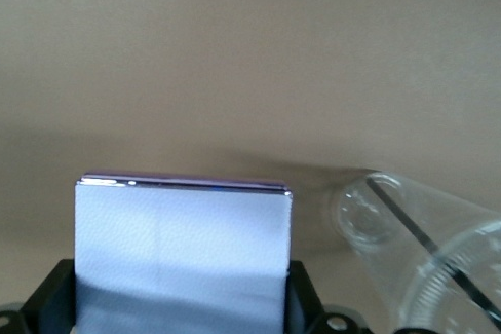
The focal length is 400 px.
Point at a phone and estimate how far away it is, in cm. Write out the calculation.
Position in the image: (182, 262)
Endpoints: (76, 273), (286, 273)
Size in pixels = 286 - 76 = 210 px
Actual size ≈ 7.2 cm
Depth = focal length * actual size / size in pixels = 400 * 7.2 / 210 = 13.7 cm
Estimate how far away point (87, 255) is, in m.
0.14
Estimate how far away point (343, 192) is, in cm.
30.9
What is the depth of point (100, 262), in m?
0.14
